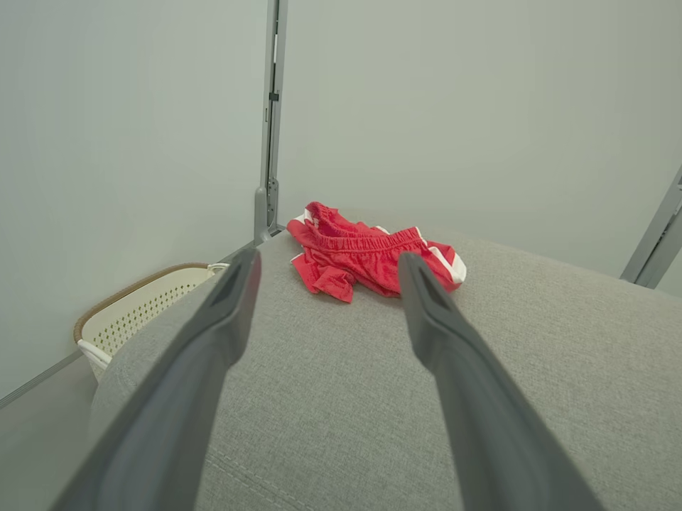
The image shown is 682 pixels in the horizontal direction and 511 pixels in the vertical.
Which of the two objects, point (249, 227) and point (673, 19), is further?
point (249, 227)

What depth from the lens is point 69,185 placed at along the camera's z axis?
0.51 meters

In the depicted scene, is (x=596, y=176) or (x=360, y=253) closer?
(x=360, y=253)

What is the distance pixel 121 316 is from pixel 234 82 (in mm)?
577

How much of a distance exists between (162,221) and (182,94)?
0.27 metres

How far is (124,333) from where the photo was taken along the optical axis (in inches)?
26.70

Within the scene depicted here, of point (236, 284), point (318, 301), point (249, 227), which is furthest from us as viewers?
point (249, 227)

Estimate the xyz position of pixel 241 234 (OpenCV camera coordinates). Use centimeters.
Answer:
(-29.2, -6.2, 99.7)

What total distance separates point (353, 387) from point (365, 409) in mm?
20

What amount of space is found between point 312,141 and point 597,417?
0.92 metres

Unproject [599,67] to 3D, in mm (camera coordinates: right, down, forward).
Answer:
(521, -380, 695)

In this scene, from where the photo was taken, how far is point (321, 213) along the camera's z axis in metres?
0.45

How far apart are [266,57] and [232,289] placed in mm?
946

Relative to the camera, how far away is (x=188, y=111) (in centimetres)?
68.4

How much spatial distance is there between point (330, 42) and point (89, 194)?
2.278ft

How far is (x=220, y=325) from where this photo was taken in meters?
0.07

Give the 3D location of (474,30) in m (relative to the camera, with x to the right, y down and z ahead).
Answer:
(0.294, -0.498, 0.755)

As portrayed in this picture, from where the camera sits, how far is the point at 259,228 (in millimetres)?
1053

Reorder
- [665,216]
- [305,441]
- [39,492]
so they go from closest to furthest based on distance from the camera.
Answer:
[305,441] < [39,492] < [665,216]

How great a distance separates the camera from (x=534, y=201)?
0.84 m

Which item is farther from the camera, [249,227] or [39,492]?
[249,227]

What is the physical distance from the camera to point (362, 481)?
0.784ft

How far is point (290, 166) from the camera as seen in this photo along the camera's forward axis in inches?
42.80
